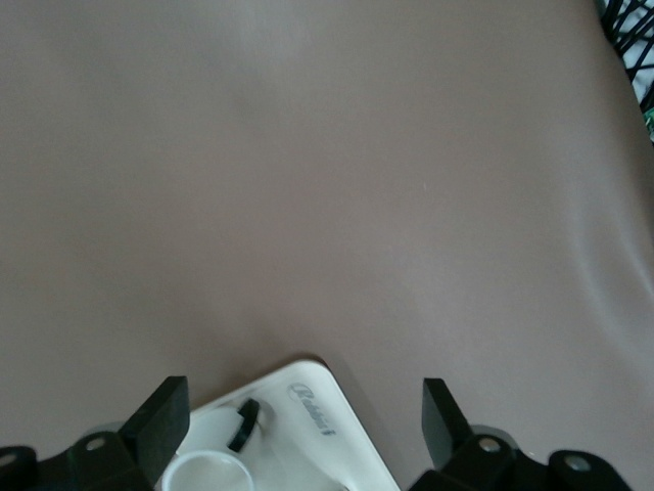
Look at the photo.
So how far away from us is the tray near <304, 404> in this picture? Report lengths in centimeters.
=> Looks like 49.1 centimeters.
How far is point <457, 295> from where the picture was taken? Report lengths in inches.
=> Point <457, 295> sits about 18.4 inches away.
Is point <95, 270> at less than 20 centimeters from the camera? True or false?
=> False
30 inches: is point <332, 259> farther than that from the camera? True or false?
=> False
